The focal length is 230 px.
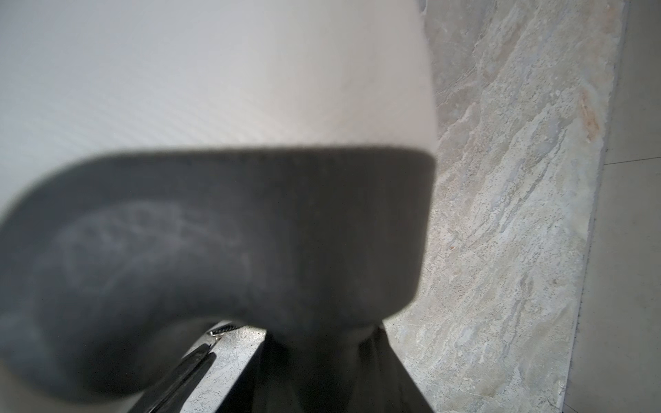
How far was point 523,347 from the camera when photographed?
286mm

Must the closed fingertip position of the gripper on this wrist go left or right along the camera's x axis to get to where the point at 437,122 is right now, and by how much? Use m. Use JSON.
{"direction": "right", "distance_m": 0.133}

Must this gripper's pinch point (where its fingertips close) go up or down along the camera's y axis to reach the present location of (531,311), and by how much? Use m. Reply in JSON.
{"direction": "down", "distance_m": 0.050}

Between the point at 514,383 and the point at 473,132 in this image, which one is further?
the point at 514,383

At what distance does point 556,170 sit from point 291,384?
0.374 meters

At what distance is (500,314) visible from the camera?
0.280m

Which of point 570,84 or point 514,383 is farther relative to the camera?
point 514,383

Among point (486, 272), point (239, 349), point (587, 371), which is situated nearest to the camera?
point (239, 349)

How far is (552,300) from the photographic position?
0.286 metres

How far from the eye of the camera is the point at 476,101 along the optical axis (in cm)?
25.7

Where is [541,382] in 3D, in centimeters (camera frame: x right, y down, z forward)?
(28.4, 18.9, 29.3)

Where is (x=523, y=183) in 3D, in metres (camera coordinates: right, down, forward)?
(0.239, -0.043, 0.270)

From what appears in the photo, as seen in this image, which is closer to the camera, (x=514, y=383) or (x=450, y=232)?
(x=450, y=232)

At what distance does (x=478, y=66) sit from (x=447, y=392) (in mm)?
354

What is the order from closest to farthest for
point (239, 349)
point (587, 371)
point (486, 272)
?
point (239, 349), point (486, 272), point (587, 371)

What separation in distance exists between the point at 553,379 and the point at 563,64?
35.7cm

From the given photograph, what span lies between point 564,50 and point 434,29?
0.156 metres

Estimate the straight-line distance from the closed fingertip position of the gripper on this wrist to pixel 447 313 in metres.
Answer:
0.240

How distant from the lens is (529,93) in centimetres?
26.3

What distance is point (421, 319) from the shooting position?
0.883ft

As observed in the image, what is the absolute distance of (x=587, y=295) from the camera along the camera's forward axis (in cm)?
29.1

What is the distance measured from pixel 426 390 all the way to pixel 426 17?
0.391 meters

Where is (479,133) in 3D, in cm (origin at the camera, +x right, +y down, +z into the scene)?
(18.1, -9.4, 26.0)

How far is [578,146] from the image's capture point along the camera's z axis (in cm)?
27.4

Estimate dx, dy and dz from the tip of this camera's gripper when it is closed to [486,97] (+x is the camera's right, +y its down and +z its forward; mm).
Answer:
(189, -181, 164)

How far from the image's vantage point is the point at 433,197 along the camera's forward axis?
260mm

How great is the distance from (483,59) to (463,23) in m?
0.041
